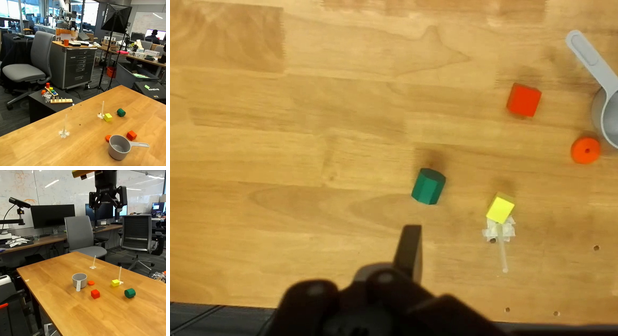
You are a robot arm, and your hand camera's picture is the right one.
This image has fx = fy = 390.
The estimated width of the flat orange disc @ (585, 151) is 4 cm.
The estimated depth of the red-orange cube @ (523, 100) from the camera is 48 cm.
The true width of the green many-sided block @ (428, 186) is 4 cm.
The estimated distance from the green many-sided block @ (428, 186) to the yellow cube @ (500, 207) is 10 cm.
